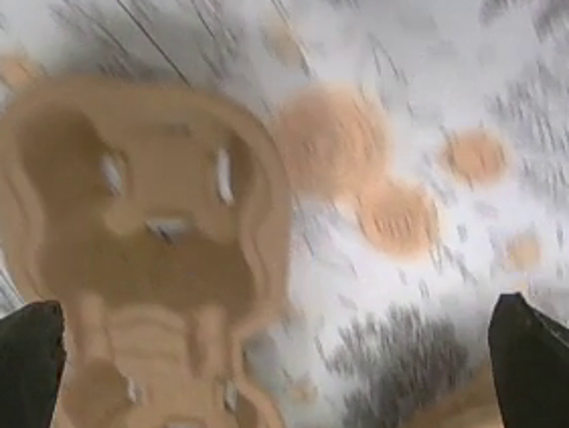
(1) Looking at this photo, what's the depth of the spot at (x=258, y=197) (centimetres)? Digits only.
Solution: 26.7
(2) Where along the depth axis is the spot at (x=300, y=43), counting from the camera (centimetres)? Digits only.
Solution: 28.2
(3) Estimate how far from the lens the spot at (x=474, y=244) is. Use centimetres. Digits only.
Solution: 31.2
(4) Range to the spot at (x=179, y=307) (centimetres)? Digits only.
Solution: 29.7
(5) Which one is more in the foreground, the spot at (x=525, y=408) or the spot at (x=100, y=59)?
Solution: spot at (x=525, y=408)
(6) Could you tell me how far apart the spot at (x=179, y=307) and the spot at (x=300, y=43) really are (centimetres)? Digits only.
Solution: 10.6
